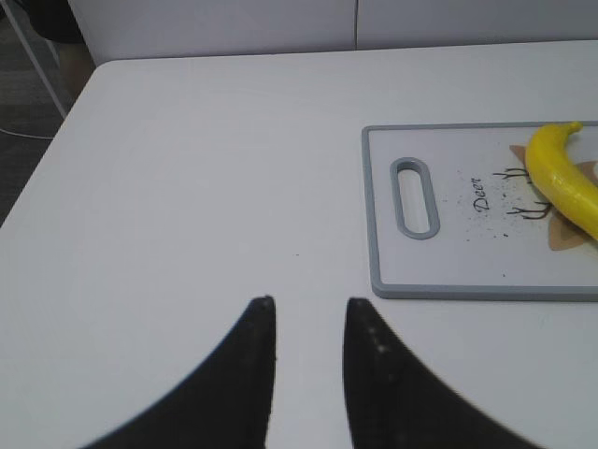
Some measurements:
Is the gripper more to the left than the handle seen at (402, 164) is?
Yes.
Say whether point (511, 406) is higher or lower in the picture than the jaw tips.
Lower.
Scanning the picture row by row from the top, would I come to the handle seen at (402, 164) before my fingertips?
Yes.
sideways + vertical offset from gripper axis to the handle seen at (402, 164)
Right 103 mm; down 53 mm.
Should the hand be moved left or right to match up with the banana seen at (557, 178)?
Right.
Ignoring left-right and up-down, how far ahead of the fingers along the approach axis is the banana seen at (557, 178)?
Approx. 313 mm.
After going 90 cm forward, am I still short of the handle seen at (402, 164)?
No.
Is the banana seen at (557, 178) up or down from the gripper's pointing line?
Down.
